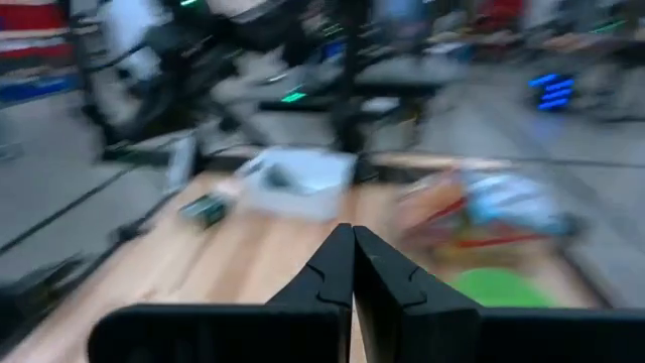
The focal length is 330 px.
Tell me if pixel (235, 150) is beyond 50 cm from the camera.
yes
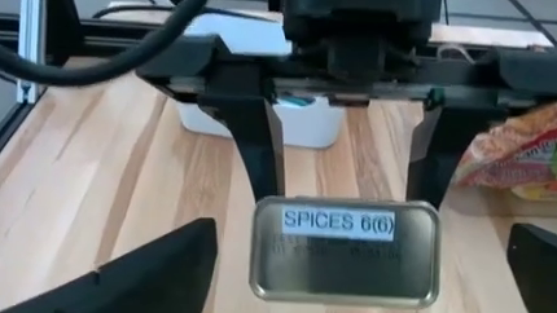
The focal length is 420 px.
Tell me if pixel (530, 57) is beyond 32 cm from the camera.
no
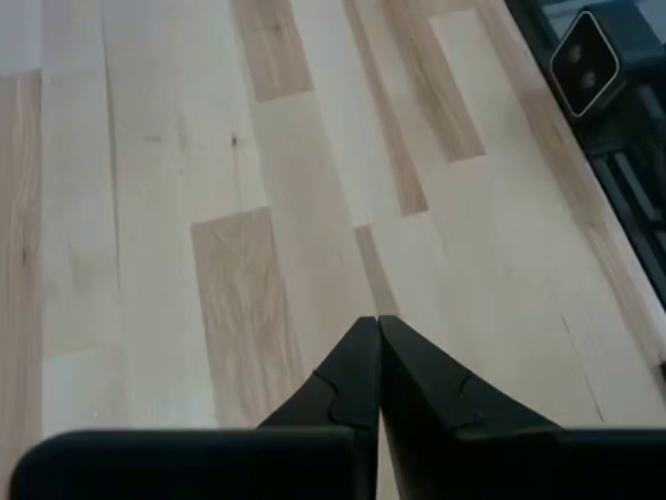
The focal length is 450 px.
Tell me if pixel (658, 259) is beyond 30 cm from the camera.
no
